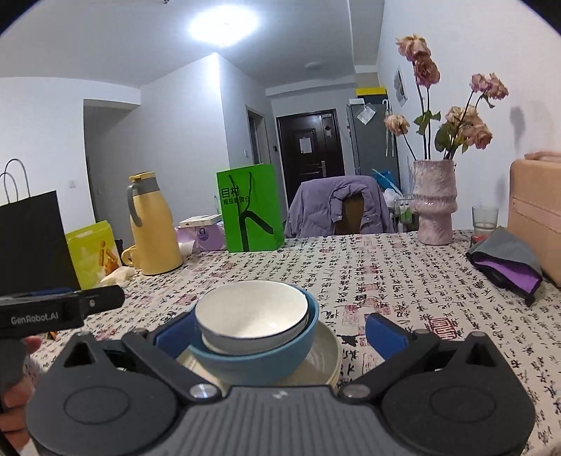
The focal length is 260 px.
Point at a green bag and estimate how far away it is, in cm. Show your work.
Position in the image: (248, 192)
Endpoints: (222, 213), (279, 205)
Size in the image = sqrt((279 - 222)**2 + (213 - 205)**2) = 58 px
Physical size ~ 19.2 cm
Distance from the camera = focal length * physical size / size in the image = 260 * 19.2 / 58 = 86.1 cm
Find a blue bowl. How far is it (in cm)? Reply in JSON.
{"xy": [259, 369], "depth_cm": 21.4}
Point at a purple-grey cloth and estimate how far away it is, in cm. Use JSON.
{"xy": [316, 208], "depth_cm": 143.9}
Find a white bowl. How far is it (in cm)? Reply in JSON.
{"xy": [248, 317], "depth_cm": 28.4}
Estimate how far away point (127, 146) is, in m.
3.25
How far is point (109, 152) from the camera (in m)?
3.34
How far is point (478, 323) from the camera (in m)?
0.31
